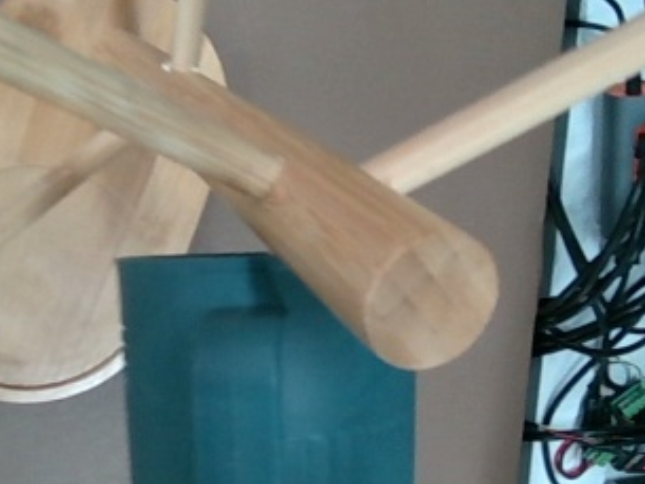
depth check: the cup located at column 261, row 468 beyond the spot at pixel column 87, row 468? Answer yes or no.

No

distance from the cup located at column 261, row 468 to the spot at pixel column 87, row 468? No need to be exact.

Straight line: 32 cm.

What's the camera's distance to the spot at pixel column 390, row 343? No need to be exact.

Approximately 13 cm.

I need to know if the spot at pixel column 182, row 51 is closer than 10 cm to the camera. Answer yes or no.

No

